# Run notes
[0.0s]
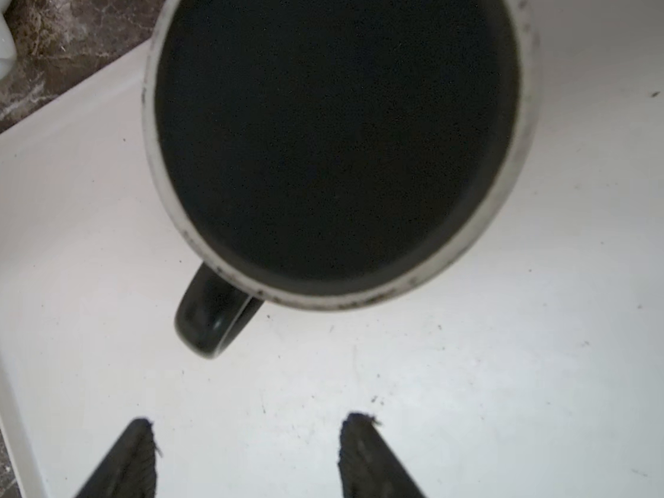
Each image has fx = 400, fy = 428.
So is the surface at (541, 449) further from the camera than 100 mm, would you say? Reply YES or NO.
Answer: YES.
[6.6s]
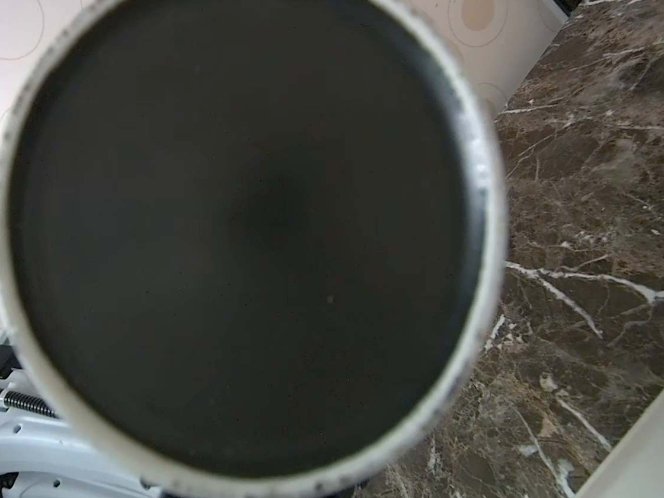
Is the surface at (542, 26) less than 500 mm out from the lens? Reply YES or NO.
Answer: NO.
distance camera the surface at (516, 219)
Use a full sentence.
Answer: The picture puts the surface at (516, 219) at a depth of 525 mm.
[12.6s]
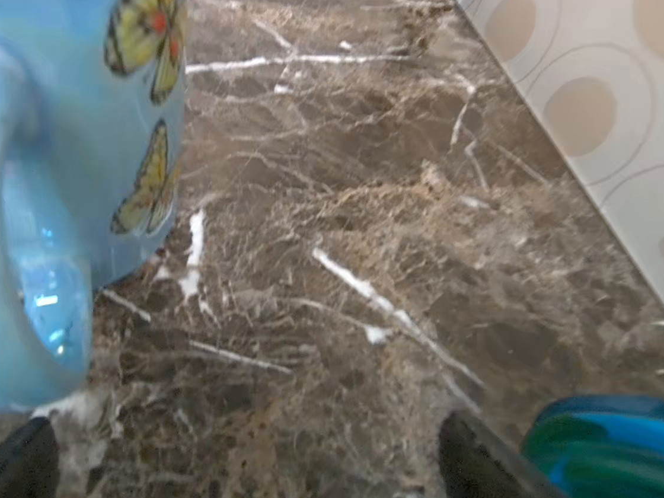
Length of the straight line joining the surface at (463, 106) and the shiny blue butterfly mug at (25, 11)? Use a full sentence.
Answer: The actual distance between the surface at (463, 106) and the shiny blue butterfly mug at (25, 11) is close to 266 mm.
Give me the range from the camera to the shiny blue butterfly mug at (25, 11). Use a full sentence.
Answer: Along the camera's viewing axis, the shiny blue butterfly mug at (25, 11) is 51 mm out.
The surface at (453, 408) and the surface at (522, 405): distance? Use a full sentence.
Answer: The real-world distance between the surface at (453, 408) and the surface at (522, 405) is approximately 31 mm.
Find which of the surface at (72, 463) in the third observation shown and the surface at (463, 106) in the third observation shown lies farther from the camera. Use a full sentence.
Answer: Of the surface at (72, 463) in the third observation shown and the surface at (463, 106) in the third observation shown, the one sitting further away is the surface at (463, 106) in the third observation shown.
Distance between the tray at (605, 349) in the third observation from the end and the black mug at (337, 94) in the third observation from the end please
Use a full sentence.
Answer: Taking depth into account, the tray at (605, 349) in the third observation from the end and the black mug at (337, 94) in the third observation from the end are 148 mm apart.
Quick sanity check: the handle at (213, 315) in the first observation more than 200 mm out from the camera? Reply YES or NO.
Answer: NO.
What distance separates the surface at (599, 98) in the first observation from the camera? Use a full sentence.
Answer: The surface at (599, 98) in the first observation lies at roughly 157 mm from the camera.
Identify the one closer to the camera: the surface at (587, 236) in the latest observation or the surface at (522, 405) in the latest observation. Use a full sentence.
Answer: Out of the surface at (587, 236) in the latest observation and the surface at (522, 405) in the latest observation, closest to the camera is the surface at (522, 405) in the latest observation.
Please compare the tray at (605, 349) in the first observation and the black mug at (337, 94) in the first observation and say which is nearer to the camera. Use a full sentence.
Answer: Looking at the tray at (605, 349) in the first observation and the black mug at (337, 94) in the first observation, what sits nearer the lens is the black mug.
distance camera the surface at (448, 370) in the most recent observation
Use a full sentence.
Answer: In camera coordinates, the surface at (448, 370) in the most recent observation has a depth of 180 mm.
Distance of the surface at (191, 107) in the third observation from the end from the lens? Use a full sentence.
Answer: The surface at (191, 107) in the third observation from the end is at a depth of 83 mm.
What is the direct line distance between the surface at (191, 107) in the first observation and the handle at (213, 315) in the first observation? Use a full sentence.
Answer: The actual distance between the surface at (191, 107) in the first observation and the handle at (213, 315) in the first observation is close to 54 mm.
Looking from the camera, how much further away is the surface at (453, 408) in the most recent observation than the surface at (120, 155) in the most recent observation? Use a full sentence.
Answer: Depth-wise, the surface at (453, 408) in the most recent observation exceeds the surface at (120, 155) in the most recent observation by 85 mm.
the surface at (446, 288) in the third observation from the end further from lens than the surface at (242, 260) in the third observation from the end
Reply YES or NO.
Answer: YES.
